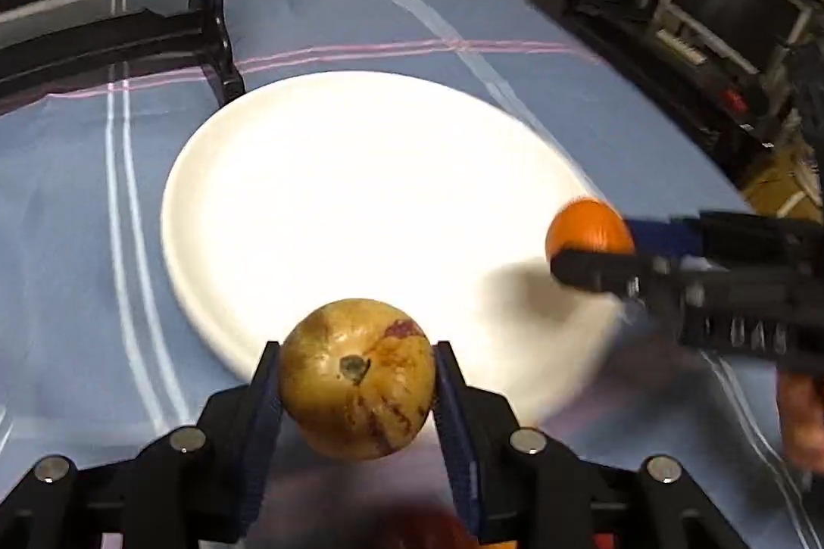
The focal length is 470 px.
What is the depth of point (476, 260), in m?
0.26
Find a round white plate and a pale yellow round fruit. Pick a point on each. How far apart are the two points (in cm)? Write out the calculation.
Round white plate: at (404, 192), depth ≈ 28.8 cm
Pale yellow round fruit: at (357, 366), depth ≈ 9.9 cm
Gap in the image plane ≈ 6.2 cm
Depth gap = 28.8 − 9.9 = 18.9 cm
Distance = √(gap in the image plane² + depth gap²) = √(6.2² + 18.9²) = 19.9 cm
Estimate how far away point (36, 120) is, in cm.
28.8
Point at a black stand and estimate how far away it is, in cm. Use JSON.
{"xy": [25, 76], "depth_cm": 27.5}
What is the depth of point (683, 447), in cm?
19.9
